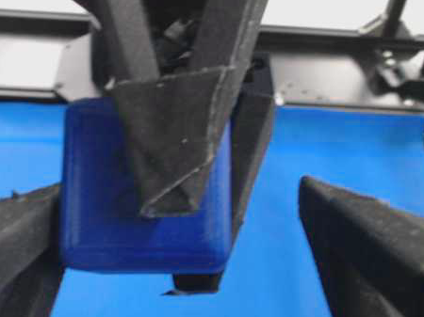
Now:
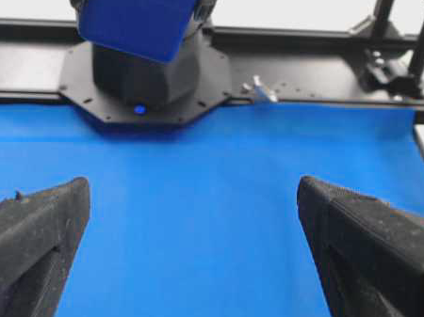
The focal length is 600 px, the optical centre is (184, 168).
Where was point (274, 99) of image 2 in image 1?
[281, 101]
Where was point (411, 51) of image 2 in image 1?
[423, 52]
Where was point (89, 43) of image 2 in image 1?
[88, 38]
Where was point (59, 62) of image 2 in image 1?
[56, 58]
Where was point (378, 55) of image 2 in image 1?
[388, 56]
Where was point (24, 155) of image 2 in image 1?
[17, 157]
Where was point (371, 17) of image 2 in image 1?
[382, 16]
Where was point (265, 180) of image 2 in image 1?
[268, 188]
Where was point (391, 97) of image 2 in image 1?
[401, 101]
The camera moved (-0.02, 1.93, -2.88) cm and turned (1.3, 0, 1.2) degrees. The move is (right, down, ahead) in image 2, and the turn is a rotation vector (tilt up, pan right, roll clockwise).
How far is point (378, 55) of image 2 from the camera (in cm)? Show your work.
In image 1: (388, 56)
Lens distortion: small
Without the rotation = (388, 56) rotated by (-1.3, 0, -1.2) degrees = (385, 66)
Shift in y = 66 - 55 = 11 px
Pixels from centre = 66 - 168 = -102 px
Depth = (focal length * move down - pixels from centre * move ahead) / shift = (600 * 1.93 - (-102) * (-2.88)) / 11 = (1158 - 293.76) / 11 = 864.24 / 11 = 78.6 cm
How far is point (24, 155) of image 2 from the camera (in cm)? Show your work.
In image 1: (17, 157)
Lens distortion: small
Without the rotation = (17, 157) rotated by (-1.3, 0, -1.2) degrees = (17, 174)
Shift in y = 174 - 155 = 19 px
Pixels from centre = 174 - 168 = 6 px
Depth = (focal length * move down - pixels from centre * move ahead) / shift = (600 * 1.93 - 6 * (-2.88)) / 19 = (1158 - (-17.28)) / 19 = 1175.28 / 19 = 61.9 cm
